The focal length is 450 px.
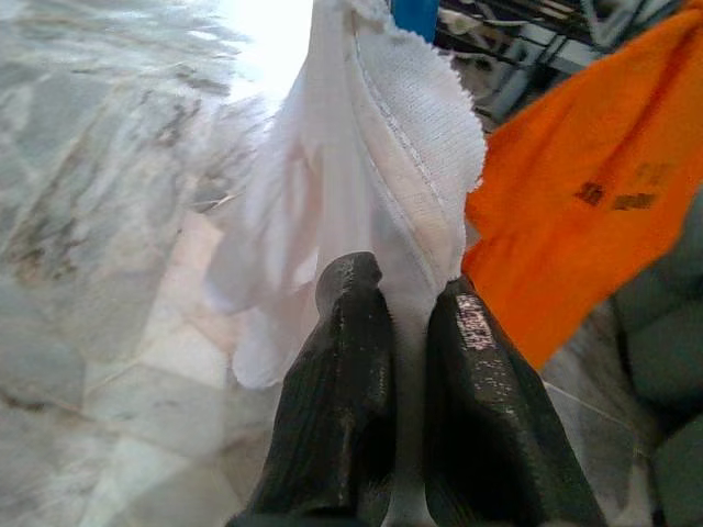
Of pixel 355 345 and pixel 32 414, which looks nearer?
pixel 355 345

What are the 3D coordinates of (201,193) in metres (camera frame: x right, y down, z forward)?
(-0.370, -0.161, 1.104)

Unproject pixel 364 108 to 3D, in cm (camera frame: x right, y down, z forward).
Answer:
(0.2, -2.3, 6.9)

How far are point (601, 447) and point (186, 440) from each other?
0.83m

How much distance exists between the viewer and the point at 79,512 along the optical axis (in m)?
0.66

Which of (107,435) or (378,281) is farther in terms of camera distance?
(107,435)

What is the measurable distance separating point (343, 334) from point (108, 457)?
0.82 meters

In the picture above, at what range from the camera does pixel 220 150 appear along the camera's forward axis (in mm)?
1220

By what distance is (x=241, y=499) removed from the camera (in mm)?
726

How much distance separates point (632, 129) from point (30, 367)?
95.6 centimetres

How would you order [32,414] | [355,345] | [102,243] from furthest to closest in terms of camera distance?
[102,243], [32,414], [355,345]

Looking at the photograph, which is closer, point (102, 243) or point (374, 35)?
point (374, 35)

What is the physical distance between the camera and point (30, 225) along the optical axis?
3.070 ft

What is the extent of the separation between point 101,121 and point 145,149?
0.16 metres

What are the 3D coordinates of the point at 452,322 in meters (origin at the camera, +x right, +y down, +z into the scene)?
(0.015, 0.009, 0.065)

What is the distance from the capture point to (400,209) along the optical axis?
0.07 m

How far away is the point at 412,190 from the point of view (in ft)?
0.22

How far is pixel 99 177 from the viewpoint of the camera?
106.0 centimetres

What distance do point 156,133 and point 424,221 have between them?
1.30m

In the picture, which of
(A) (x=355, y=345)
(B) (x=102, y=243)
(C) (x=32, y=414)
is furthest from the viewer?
(B) (x=102, y=243)

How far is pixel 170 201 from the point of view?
1.07m

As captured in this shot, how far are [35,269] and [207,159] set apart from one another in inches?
19.04

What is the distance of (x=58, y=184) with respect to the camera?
1.01 m
